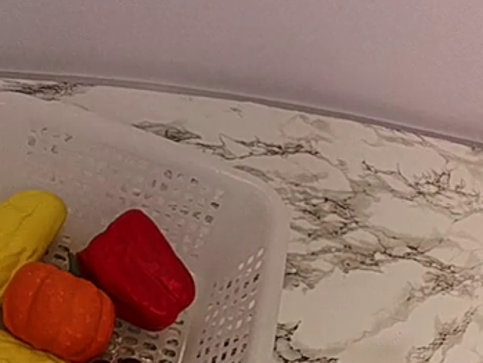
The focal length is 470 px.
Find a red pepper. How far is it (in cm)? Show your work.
Pixel: (132, 262)
Edge pixels: (104, 232), (177, 316)
Span in the image = √((177 - 104)² + (316 - 232)²) = 111 px
Real span ≈ 8.0 cm
Distance = focal length × real span / span in the image = 470 × 8.0 / 111 = 33.9 cm
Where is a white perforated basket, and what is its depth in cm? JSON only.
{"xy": [8, 144], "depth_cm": 30.3}
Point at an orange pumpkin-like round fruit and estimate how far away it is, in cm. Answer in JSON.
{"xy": [57, 311], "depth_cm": 25.8}
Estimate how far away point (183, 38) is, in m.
0.481
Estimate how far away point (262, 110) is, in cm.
54.8
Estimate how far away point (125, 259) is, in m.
0.311
